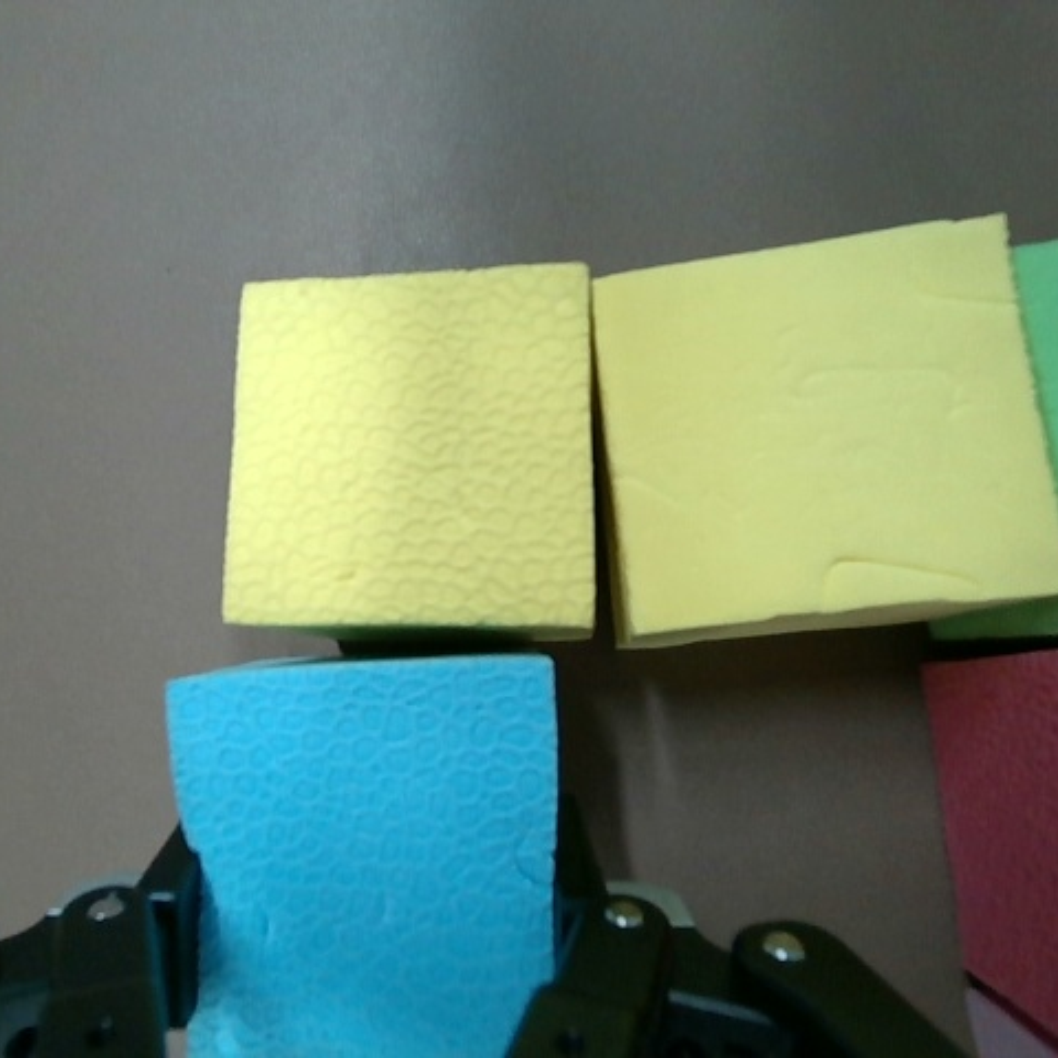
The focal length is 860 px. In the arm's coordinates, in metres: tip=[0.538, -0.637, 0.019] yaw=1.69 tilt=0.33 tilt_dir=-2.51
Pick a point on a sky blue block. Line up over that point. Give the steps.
Sky blue block: pixel (369, 803)
Going straight down, the gripper lands at: (387, 861)
Gap right in the picture: about 0.007 m, ignoring height (the point only appears left of the landing spot because of the viewpoint)
Gap up in the picture: about 0.014 m
Picture right, in the arm's axes = (cos(yaw), sin(yaw)) = (cos(1.69), sin(1.69)) = (-0.119, 0.993)
Picture up, in the arm's axes = (-sin(yaw), cos(yaw)) = (-0.993, -0.119)
Move = gap right * picture right + gap up * picture up = 0.007 * (-0.119, 0.993) + 0.014 * (-0.993, -0.119) = (-0.015, 0.005) m
Target = tip + move = (0.538, -0.637) + (-0.015, 0.005) = (0.523, -0.632) m
Length of the move = sqrt((-0.015)^2 + 0.005^2) = 0.016 m
Already lined up (within 0.02 m)? 0.016 < 0.02, so yes
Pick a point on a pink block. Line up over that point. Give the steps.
Pink block: pixel (1034, 728)
Going straight down, the gripper lands at: (387, 861)
Gap right in the picture: about 0.108 m
Gap up in the picture: about 0.023 m
Picture right, in the arm's axes = (cos(yaw), sin(yaw)) = (cos(1.69), sin(1.69)) = (-0.119, 0.993)
Picture up, in the arm's axes = (-sin(yaw), cos(yaw)) = (-0.993, -0.119)
Move = gap right * picture right + gap up * picture up = 0.108 * (-0.119, 0.993) + 0.023 * (-0.993, -0.119) = (-0.036, 0.105) m
Target = tip + move = (0.538, -0.637) + (-0.036, 0.105) = (0.502, -0.532) m
Length of the move = sqrt((-0.036)^2 + 0.105^2) = 0.111 m
Already lined up (within 0.02 m)? 0.111 >= 0.02, so no
